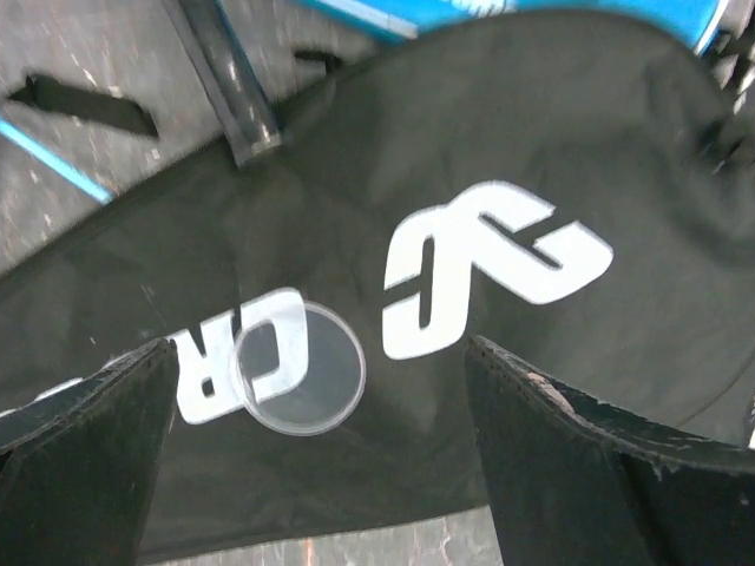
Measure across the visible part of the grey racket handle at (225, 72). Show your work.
Real size: about 2.4 cm
Endpoints: (202, 83), (248, 62)
Size in pixels = sqrt((248 - 202)^2 + (83 - 62)^2) = 51 px
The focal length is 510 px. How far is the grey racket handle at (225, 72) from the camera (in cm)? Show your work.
Depth = focal length * real size / size in pixels = 510 * 2.4 / 51 = 24.0 cm
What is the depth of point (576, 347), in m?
0.238
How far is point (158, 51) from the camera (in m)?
0.290
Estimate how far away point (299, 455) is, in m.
0.261
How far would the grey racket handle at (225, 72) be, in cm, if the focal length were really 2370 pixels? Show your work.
Depth = focal length * real size / size in pixels = 2370 * 2.4 / 51 = 111.5 cm
